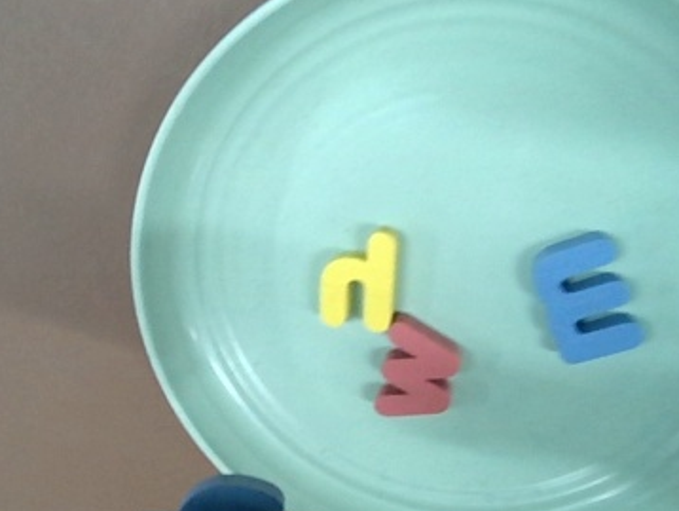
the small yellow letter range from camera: 231 millimetres
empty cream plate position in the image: empty cream plate not visible
